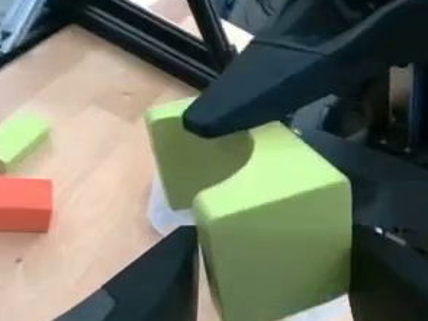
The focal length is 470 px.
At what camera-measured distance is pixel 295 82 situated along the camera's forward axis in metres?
0.121

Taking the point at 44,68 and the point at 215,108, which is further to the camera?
the point at 44,68

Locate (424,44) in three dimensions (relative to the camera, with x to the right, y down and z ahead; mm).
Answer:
(58, -32, 127)

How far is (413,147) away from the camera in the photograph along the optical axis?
16.5 cm

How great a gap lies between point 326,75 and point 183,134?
0.042m

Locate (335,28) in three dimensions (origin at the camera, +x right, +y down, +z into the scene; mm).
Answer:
(37, -40, 141)

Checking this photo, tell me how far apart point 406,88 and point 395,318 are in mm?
97

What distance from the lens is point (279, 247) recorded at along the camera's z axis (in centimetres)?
9.2

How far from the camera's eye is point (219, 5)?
181.6 cm

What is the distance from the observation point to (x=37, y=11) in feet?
1.712

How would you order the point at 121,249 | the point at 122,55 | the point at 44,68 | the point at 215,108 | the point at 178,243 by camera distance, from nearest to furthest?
the point at 178,243 < the point at 215,108 < the point at 121,249 < the point at 44,68 < the point at 122,55

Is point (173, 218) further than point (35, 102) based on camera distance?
No

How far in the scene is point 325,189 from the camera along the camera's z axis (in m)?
0.091

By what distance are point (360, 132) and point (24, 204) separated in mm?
261

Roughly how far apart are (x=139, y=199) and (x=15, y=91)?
0.166 m

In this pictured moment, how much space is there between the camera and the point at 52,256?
355 mm

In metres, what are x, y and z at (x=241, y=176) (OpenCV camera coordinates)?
(0.006, 0.003, 0.099)

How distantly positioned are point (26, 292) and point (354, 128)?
0.262m

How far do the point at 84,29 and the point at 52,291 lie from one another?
1.123 feet

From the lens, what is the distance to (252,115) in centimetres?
12.0

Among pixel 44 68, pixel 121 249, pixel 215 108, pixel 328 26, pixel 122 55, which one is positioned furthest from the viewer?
pixel 122 55

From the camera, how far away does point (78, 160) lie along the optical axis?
42.7cm

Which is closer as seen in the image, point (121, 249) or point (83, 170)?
point (121, 249)
